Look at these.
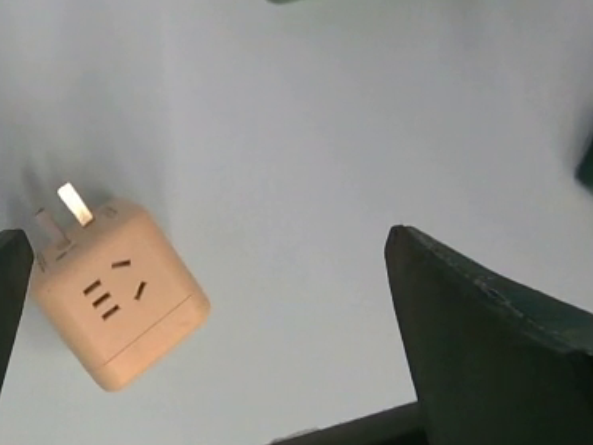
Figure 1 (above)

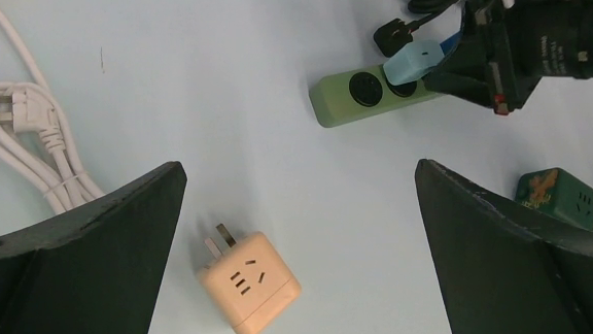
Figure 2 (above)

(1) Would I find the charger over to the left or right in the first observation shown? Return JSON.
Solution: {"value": "left"}
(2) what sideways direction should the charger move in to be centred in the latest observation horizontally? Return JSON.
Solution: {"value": "left"}
